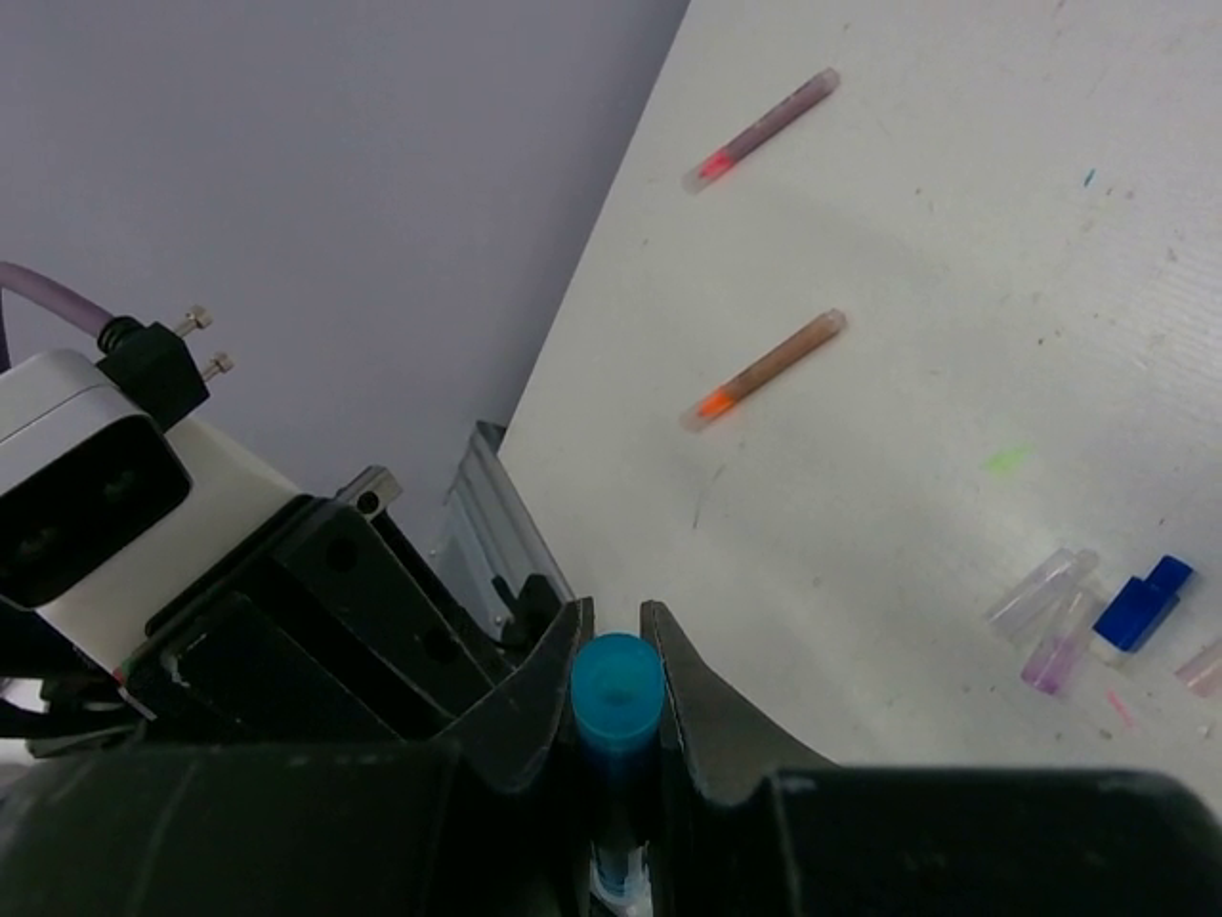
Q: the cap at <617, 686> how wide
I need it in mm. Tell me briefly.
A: From the image, the width of the cap at <617, 686> is estimated at 11 mm.
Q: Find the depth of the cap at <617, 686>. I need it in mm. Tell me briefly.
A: Measured from the camera, the cap at <617, 686> is 90 mm away.
